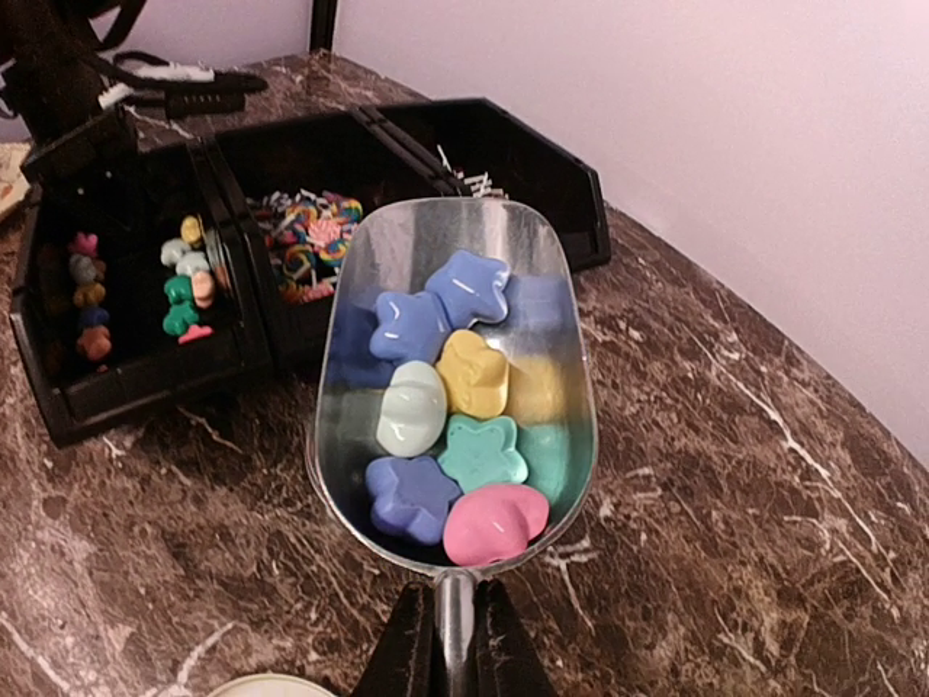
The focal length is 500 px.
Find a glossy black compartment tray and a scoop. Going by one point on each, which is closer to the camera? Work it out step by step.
Glossy black compartment tray: pixel (137, 206), depth ≈ 27.7 cm
Scoop: pixel (408, 238), depth ≈ 13.5 cm
Depths: 13.5 < 27.7
Answer: scoop
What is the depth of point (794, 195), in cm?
40.6
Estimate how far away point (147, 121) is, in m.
0.472
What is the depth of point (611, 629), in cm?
23.6
